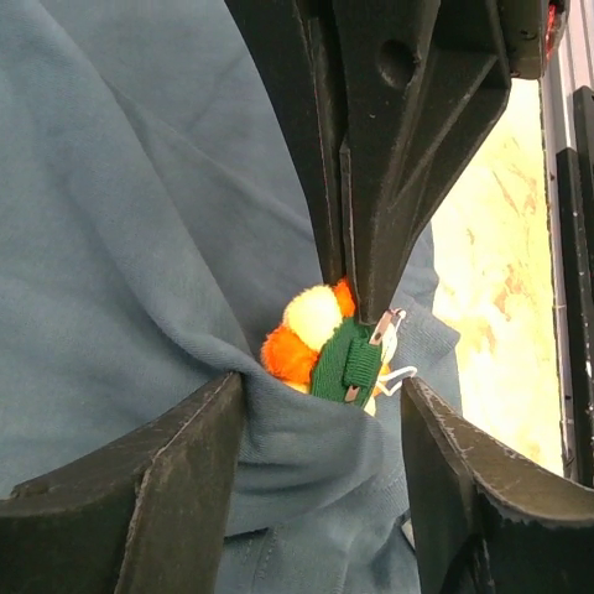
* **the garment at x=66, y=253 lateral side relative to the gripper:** Left
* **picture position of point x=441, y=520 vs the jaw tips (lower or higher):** Lower
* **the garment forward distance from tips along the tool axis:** 4 cm
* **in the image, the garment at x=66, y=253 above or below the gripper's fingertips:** Above
